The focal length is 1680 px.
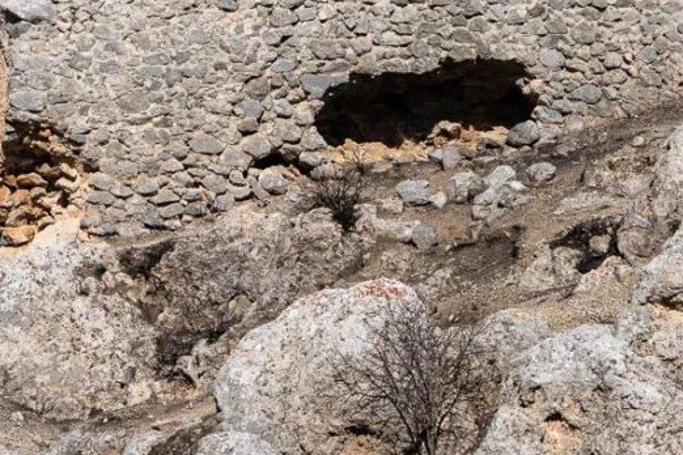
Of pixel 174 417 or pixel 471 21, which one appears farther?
pixel 471 21

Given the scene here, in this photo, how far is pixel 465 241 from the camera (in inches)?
556

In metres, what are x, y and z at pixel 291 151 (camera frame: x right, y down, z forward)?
(-0.47, -0.72, 15.66)

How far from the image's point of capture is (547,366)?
10406mm

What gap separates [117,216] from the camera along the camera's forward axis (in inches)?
607

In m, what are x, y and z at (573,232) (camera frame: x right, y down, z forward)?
(1.80, 0.03, 13.03)

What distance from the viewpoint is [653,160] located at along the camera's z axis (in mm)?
14165

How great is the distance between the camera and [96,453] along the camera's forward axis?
12.7 meters

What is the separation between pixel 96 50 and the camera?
51.3 ft

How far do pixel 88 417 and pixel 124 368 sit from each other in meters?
0.56

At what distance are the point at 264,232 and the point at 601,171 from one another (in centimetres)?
297

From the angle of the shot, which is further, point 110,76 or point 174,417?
point 110,76

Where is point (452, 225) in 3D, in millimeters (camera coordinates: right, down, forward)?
(962, -18, 14595)

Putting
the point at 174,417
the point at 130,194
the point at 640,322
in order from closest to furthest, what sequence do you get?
the point at 640,322 → the point at 174,417 → the point at 130,194

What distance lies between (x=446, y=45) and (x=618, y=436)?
21.4 feet

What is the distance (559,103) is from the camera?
16.0m

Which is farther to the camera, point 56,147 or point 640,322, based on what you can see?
point 56,147

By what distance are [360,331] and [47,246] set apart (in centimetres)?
441

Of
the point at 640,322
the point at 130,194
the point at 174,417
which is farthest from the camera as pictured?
the point at 130,194

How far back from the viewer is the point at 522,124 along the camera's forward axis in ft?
52.5

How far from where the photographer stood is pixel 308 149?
15686 mm

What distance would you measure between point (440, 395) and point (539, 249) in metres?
2.49

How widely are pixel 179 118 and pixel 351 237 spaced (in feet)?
7.26
